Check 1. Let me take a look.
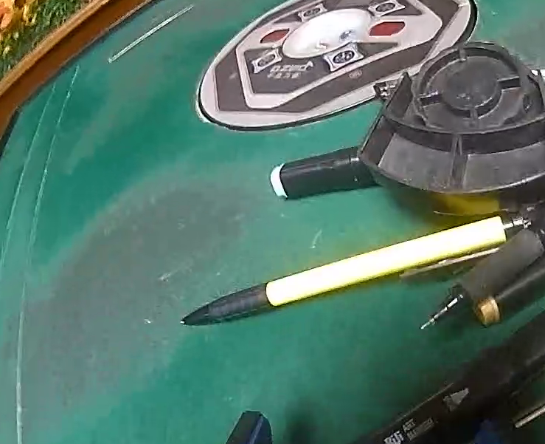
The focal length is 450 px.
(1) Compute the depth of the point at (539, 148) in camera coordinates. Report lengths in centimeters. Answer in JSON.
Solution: {"value_cm": 11.5}
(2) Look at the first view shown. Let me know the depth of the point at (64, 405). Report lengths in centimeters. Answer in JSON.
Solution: {"value_cm": 19.7}
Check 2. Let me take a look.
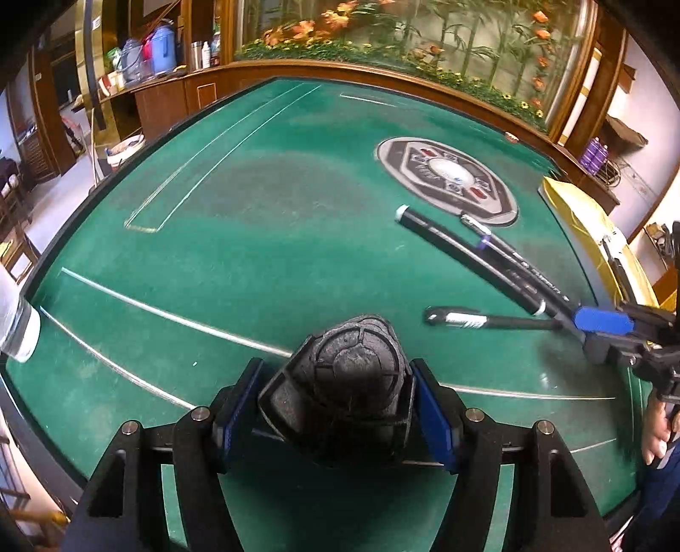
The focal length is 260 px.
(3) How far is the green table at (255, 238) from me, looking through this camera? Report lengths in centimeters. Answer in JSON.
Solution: {"value_cm": 17.9}
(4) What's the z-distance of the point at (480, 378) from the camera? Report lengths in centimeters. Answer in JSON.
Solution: {"value_cm": 13.8}
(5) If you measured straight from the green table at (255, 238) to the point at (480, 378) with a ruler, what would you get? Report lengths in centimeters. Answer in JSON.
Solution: {"value_cm": 17.8}
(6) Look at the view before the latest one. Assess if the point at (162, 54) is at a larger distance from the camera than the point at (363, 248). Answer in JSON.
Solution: {"value": true}
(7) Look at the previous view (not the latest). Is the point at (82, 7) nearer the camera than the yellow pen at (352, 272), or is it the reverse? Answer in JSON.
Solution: {"value": "yellow pen at (352, 272)"}
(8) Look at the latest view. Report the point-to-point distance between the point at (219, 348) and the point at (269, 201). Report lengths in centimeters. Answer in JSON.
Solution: {"value_cm": 12.9}
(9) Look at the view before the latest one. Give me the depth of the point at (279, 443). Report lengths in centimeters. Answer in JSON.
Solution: {"value_cm": 13.5}
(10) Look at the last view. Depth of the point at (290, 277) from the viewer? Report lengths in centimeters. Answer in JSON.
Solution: {"value_cm": 16.4}
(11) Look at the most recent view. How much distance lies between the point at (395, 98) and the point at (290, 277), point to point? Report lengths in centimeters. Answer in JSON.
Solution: {"value_cm": 57.3}
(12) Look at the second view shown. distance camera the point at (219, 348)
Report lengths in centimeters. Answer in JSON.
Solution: {"value_cm": 13.2}
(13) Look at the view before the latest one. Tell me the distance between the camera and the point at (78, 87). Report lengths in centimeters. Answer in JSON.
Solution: {"value_cm": 50.9}
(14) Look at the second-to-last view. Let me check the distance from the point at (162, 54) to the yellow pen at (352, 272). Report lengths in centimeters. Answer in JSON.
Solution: {"value_cm": 35.4}
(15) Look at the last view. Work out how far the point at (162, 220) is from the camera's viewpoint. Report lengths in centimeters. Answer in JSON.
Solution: {"value_cm": 18.3}
